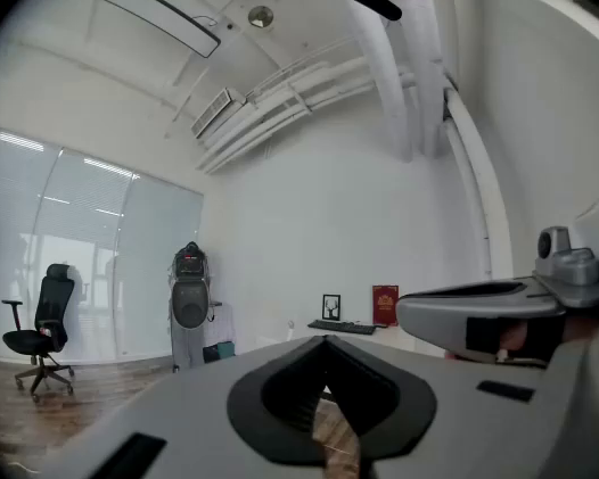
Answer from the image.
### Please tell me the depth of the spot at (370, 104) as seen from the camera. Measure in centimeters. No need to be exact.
141 cm

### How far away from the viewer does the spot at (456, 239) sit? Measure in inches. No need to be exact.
33 in

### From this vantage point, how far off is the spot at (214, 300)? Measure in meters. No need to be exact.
2.33 m

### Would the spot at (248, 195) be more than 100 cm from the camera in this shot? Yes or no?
Yes

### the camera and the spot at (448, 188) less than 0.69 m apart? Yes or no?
No

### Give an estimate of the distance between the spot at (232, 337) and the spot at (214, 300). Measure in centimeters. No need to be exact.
63 cm

